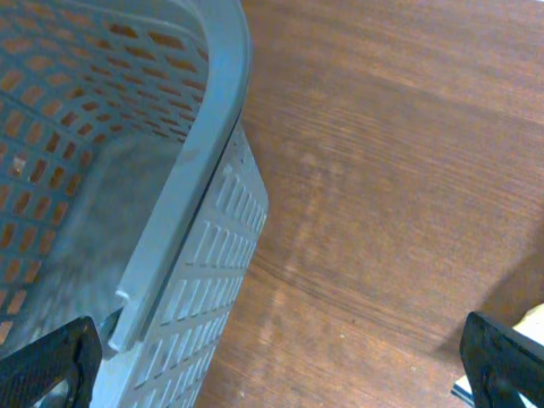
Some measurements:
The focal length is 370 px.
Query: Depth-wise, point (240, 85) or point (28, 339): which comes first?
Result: point (240, 85)
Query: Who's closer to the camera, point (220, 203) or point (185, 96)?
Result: point (220, 203)
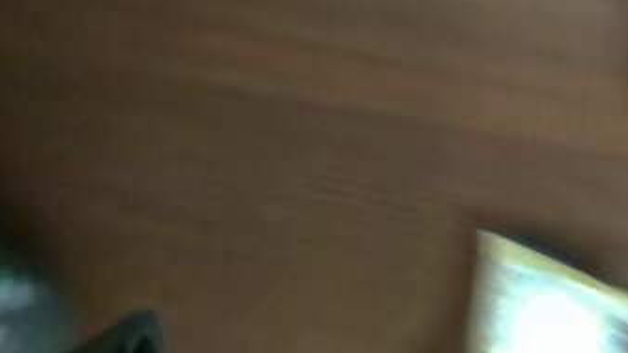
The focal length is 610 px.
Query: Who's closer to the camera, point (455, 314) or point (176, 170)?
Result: point (455, 314)
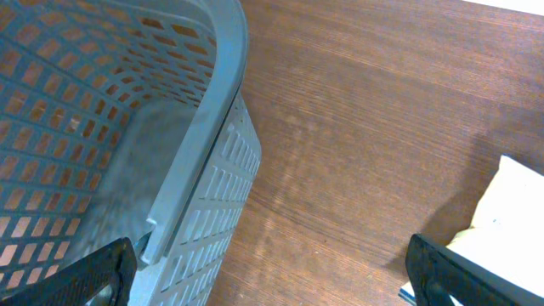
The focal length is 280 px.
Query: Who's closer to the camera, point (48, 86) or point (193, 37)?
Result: point (193, 37)
